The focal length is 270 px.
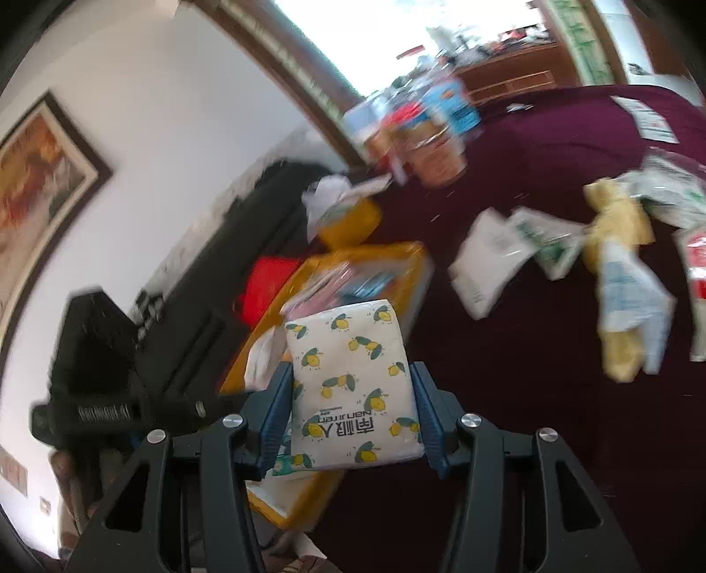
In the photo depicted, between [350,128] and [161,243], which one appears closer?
[350,128]

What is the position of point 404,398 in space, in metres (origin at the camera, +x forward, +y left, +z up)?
(0.097, -0.020, -0.039)

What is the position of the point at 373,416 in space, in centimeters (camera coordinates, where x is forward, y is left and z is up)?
(9.6, -0.8, -4.6)

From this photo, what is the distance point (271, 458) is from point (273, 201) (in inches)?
56.36

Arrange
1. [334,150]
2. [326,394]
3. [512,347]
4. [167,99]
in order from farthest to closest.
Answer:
[334,150] > [167,99] > [512,347] > [326,394]

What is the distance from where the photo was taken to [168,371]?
39.19 inches

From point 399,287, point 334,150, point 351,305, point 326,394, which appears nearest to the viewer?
point 326,394

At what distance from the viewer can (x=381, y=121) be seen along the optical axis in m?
0.43

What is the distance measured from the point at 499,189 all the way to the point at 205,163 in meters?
1.50

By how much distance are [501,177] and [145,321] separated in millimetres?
1411

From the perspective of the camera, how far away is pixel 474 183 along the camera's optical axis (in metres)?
0.34

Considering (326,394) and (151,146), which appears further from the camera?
(151,146)

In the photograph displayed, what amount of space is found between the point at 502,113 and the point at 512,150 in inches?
8.15

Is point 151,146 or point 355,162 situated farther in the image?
point 355,162

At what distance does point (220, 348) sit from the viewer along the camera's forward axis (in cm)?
109.8

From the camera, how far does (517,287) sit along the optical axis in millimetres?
204

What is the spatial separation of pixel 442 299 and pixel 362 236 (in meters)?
0.21

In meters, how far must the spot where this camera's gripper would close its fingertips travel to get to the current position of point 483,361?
0.12

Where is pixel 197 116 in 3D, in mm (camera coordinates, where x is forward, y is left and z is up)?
(1112, 884, 1032)

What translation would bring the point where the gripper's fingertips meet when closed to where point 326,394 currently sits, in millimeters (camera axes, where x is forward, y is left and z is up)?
(-24, 11, -3)

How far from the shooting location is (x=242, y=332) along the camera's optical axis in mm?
1138

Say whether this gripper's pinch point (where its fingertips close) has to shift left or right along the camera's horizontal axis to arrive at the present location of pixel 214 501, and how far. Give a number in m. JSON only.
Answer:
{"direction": "left", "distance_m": 0.033}

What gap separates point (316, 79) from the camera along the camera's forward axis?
1167 millimetres

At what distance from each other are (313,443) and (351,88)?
1.75 metres

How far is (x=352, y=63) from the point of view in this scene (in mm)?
1149

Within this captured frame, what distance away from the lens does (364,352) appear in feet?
0.36

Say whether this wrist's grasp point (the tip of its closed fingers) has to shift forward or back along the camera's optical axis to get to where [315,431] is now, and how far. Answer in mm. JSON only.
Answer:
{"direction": "back", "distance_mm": 32}
